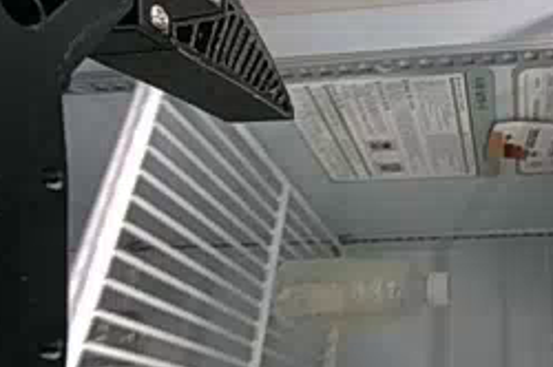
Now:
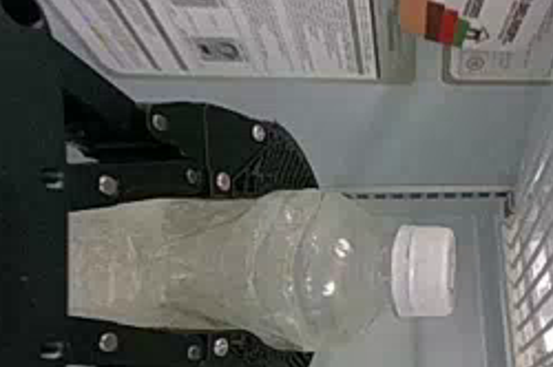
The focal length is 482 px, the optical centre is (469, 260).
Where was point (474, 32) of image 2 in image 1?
[532, 153]
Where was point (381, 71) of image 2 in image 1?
[479, 171]
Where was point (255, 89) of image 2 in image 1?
[407, 183]
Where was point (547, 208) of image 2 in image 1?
out of view
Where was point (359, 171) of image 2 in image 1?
[466, 221]
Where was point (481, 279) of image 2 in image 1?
[550, 293]
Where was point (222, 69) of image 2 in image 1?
[390, 175]
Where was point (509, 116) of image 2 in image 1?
out of view
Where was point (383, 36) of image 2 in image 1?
[480, 156]
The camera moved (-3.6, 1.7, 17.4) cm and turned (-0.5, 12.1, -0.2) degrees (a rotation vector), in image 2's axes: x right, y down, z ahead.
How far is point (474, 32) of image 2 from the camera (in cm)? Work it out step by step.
In image 1: (532, 153)
Lens distortion: small
With the camera's turn undone = (532, 153) rotated by (0.5, -12.1, 0.2) degrees = (430, 149)
Disparity in y = 149 - 32 = 117 px
Pixels from centre = 149 - 260 = -111 px
Depth = (focal length · move down - pixels from centre · move ahead) / disparity = (482 · 1.7 - (-111) · 17.4) / 117 = (819.4 - (-1931.4)) / 117 = 2750.8 / 117 = 23.5 cm
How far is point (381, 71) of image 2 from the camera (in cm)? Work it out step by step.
In image 1: (479, 171)
Lens distortion: small
With the camera's turn undone = (479, 171) rotated by (0.5, -12.1, 0.2) degrees = (376, 165)
Disparity in y = 165 - 71 = 94 px
Pixels from centre = 165 - 260 = -95 px
Depth = (focal length · move down - pixels from centre · move ahead) / disparity = (482 · 1.7 - (-95) · 17.4) / 94 = (819.4 - (-1653)) / 94 = 2472.4 / 94 = 26.3 cm
